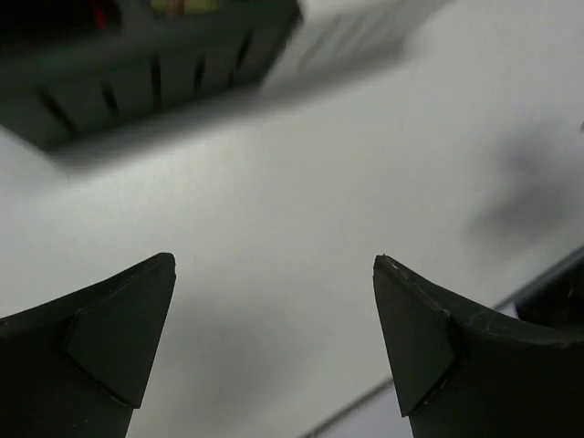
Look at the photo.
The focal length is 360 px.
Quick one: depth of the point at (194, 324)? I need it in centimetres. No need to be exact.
The depth of the point at (194, 324) is 32 centimetres.
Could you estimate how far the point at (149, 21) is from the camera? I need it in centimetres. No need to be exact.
The camera sees the point at (149, 21) at a depth of 19 centimetres.
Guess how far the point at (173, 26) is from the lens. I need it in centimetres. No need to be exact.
In this image, the depth of the point at (173, 26) is roughly 20 centimetres.
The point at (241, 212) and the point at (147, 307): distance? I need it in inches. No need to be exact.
Measured point to point, the point at (241, 212) and the point at (147, 307) are 9 inches apart.
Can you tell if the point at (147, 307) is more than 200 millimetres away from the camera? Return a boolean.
false
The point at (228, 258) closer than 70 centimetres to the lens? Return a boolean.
true
